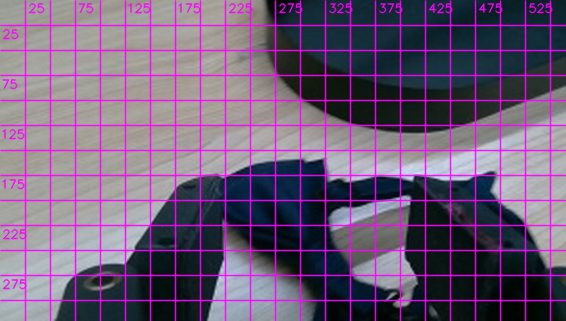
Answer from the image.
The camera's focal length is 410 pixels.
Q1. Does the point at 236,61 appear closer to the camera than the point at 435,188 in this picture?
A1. Nope.

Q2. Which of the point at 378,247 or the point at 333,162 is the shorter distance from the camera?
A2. The point at 378,247.

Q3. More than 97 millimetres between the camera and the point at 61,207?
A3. Yep.

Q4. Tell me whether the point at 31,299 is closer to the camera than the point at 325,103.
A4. Yep.

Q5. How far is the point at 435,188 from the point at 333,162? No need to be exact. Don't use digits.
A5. One hundred six millimetres.

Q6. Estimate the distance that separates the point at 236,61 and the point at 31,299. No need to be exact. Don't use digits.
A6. One hundred fifty-nine millimetres.

